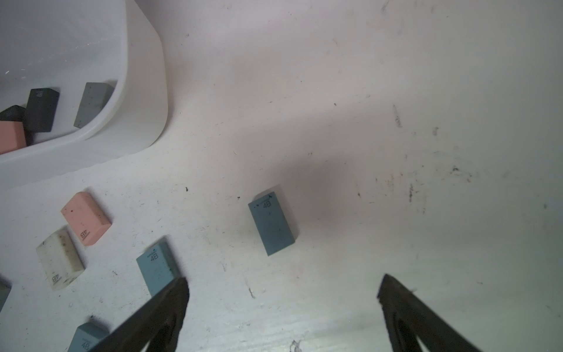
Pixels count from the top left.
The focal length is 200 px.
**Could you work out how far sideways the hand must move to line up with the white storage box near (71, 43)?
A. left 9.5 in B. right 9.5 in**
A.

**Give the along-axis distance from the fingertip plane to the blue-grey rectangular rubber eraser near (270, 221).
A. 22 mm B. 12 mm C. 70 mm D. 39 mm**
C.

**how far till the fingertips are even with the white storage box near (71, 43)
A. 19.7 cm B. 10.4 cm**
A.

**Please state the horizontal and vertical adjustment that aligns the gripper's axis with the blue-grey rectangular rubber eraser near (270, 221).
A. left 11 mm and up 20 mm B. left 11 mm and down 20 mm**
B.

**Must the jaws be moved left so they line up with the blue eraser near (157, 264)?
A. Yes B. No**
A.

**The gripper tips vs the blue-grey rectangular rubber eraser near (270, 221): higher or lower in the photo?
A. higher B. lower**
B.

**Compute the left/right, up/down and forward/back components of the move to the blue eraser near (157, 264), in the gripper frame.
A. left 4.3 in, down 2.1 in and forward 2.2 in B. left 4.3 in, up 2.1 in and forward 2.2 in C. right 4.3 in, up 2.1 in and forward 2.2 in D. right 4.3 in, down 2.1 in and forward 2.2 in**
A.

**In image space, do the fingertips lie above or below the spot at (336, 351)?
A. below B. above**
B.

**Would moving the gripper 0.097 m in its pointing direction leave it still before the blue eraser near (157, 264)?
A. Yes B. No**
B.

